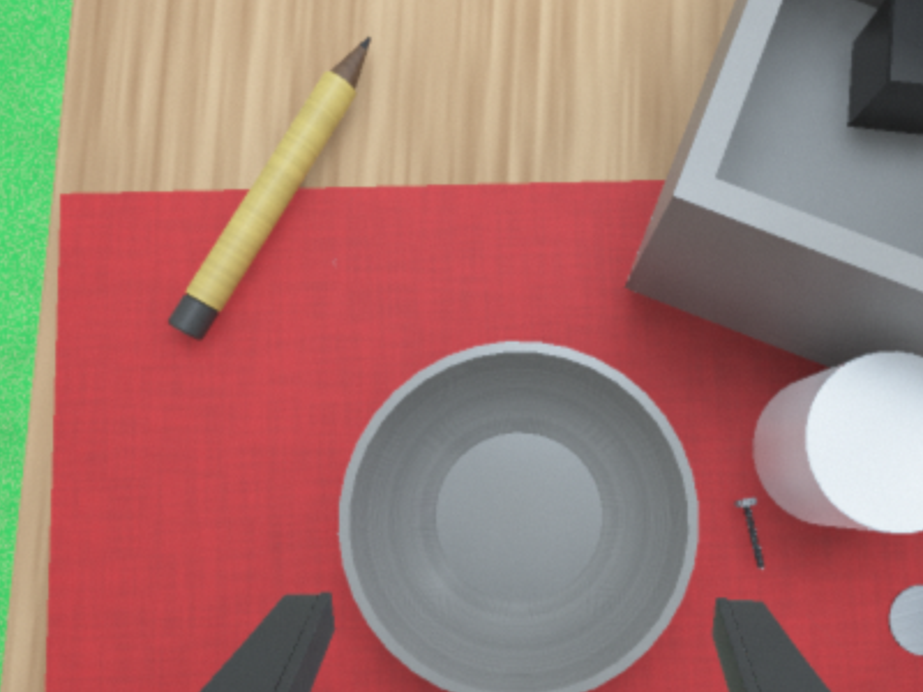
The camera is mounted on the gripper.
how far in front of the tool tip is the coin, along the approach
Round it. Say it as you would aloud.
Eleven centimetres
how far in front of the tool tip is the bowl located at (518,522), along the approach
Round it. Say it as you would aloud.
Twelve centimetres
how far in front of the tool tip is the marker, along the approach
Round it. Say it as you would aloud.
Sixteen centimetres
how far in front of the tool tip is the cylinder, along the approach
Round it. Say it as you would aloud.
Nine centimetres
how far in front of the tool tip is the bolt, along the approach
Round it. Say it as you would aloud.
Twelve centimetres
